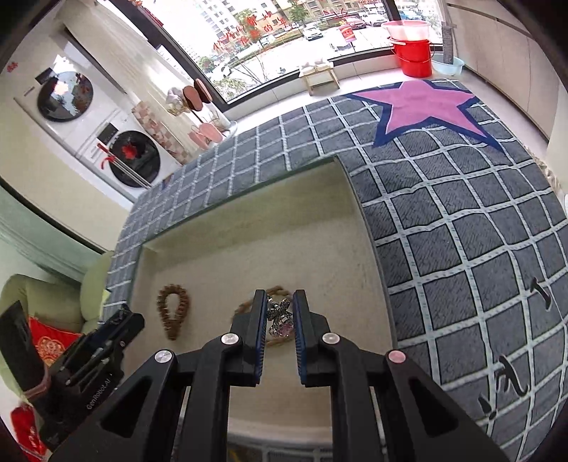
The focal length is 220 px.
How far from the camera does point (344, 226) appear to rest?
17.6 centimetres

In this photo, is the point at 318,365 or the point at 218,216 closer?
the point at 318,365

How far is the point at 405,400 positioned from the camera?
4.1 cm

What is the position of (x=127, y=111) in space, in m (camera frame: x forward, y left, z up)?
(1.227, 1.228, 1.072)

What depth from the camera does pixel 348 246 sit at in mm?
167

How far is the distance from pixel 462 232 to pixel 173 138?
2.038 metres

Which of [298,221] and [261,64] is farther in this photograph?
[261,64]

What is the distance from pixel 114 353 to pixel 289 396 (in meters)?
0.150

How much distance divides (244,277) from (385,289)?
0.128 m

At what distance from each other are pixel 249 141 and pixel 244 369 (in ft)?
1.085

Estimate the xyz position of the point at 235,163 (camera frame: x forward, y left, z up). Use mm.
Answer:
(309, 64, 119)

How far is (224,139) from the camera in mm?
1644

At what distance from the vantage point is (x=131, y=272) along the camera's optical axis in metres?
0.330

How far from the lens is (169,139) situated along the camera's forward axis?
62.08 inches

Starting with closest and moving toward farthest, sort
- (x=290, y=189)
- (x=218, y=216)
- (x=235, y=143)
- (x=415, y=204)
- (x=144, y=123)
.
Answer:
1. (x=415, y=204)
2. (x=290, y=189)
3. (x=218, y=216)
4. (x=235, y=143)
5. (x=144, y=123)

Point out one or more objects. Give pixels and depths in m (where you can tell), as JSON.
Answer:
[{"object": "pink star", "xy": [422, 107], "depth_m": 0.193}, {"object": "tray", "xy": [220, 256], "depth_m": 0.227}, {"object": "bracelet", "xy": [249, 306]}]

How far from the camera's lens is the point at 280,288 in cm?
17.0

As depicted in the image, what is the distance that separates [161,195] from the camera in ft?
1.327
